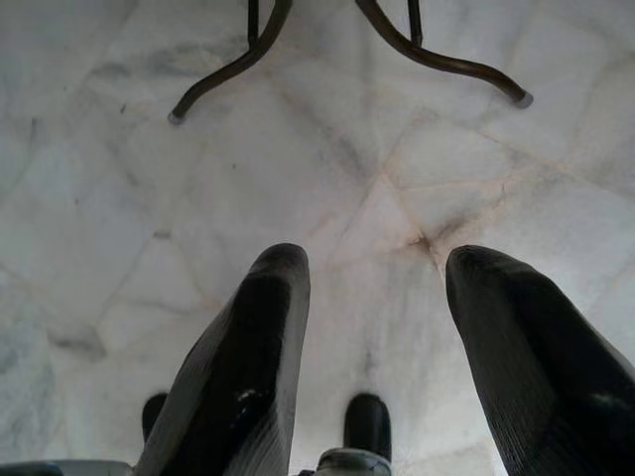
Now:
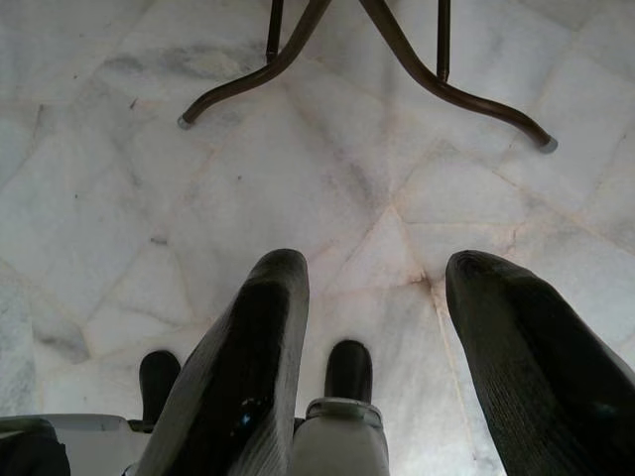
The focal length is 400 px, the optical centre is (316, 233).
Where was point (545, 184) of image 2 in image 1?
[526, 138]
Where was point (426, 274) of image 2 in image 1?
[423, 234]
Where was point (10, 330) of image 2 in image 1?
[24, 337]
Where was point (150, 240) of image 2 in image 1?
[153, 235]
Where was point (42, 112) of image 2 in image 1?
[35, 125]
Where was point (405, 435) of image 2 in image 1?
[421, 390]
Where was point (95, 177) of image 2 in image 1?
[93, 181]
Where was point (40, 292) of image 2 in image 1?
[50, 297]
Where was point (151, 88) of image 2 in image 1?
[139, 91]
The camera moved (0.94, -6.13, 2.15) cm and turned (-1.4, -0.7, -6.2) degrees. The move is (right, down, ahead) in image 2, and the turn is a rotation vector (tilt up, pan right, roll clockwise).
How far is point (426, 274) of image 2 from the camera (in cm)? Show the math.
Same point in image 1: (423, 234)
Lens distortion: small
With the camera's turn undone = (423, 234) rotated by (1.4, 0.7, 6.2) degrees = (428, 236)
Shift in y = 236 - 274 = -38 px
Pixels from centre = 236 - 233 = 3 px
Depth = (focal length * move down - pixels from centre * move ahead) / shift = (400 * (-6.13) - 3 * 2.15) / (-38) = (-2452 - 6.45) / (-38) = -2458.45 / (-38) = 64.7 cm
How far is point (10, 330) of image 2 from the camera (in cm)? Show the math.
Same point in image 1: (24, 337)
Lens distortion: small
With the camera's turn undone = (24, 337) rotated by (1.4, 0.7, 6.2) degrees = (24, 294)
Shift in y = 294 - 330 = -36 px
Pixels from centre = 294 - 233 = 61 px
Depth = (focal length * move down - pixels from centre * move ahead) / shift = (400 * (-6.13) - 61 * 2.15) / (-36) = (-2452 - 131.15) / (-36) = -2583.15 / (-36) = 71.8 cm
